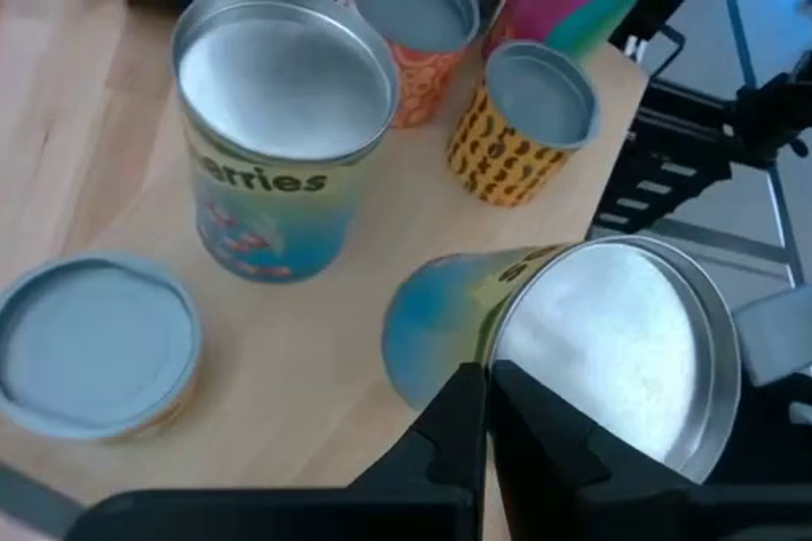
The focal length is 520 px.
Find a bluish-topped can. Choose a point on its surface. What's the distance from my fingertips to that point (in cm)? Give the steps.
Where the fingertips would meet: at (486, 385), depth ≈ 11.0 cm
Bluish-topped can: at (284, 73), depth ≈ 14.9 cm
Forward = object depth - fingertip depth = 14.9 - 11.0 = 3.9 cm
Right of the fingertips ≈ -5.4 cm
Down from the fingertips ≈ -8.3 cm
Distance = sqrt(forward^2 + right^2 + down^2) = sqrt(3.9^2 + (-5.4)^2 + (-8.3)^2) = 10.6 cm
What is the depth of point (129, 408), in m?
0.166
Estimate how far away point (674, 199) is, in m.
0.670
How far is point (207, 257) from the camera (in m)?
0.220
